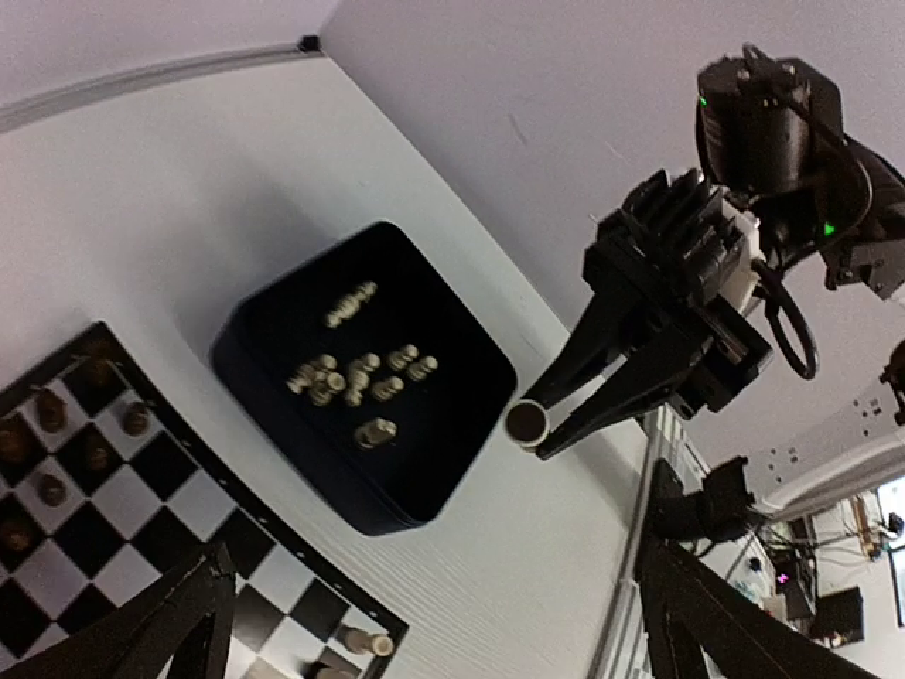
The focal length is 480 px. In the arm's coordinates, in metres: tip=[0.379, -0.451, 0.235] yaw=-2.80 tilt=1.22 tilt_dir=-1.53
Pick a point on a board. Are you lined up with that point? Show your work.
Board: pixel (149, 495)
Spot straight below the gripper: (203, 603)
Offset right in the image ~ -0.046 m
Offset up in the image ~ 0.050 m
Image right, in the arm's axes = (cos(yaw), sin(yaw)) = (cos(-2.80), sin(-2.80)) = (-0.942, -0.335)
Image up, in the arm's axes = (-sin(yaw), cos(yaw)) = (0.335, -0.942)
Move = offset right * image right + offset up * image up = -0.046 * (-0.942, -0.335) + 0.050 * (0.335, -0.942) = (0.060, -0.032) m
Goal = tip + move = (0.379, -0.451) + (0.060, -0.032) = (0.439, -0.483) m
Distance to move = sqrt(0.060**2 + (-0.032)**2) = 0.068 m
Lined up (within 0.02 m)? 0.068 >= 0.02, so no
